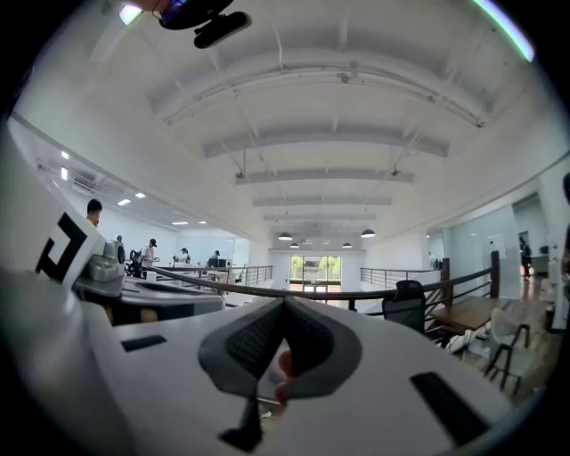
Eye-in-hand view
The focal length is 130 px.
* **straight-line distance the spot at <192, 240> to the spot at <206, 166> (metres):** 4.67
* **straight-line distance the spot at <302, 109> to the spot at <390, 206> (metres):** 4.96
* **straight-line distance the spot at <171, 164> to the spot at <176, 195> (metres):** 0.61
